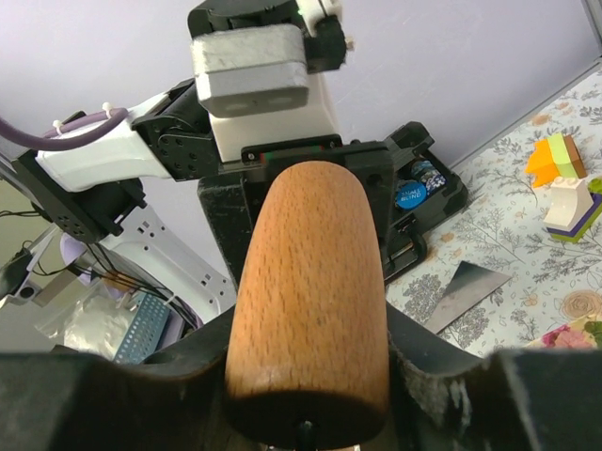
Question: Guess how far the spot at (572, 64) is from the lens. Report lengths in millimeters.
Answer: It's about 756 mm away.

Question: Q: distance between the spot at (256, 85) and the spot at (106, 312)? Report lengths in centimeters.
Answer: Looks like 104.8 cm.

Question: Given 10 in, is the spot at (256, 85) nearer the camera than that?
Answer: Yes.

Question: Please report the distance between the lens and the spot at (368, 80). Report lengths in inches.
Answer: It's about 29.8 in away.

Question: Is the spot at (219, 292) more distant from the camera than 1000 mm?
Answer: No.

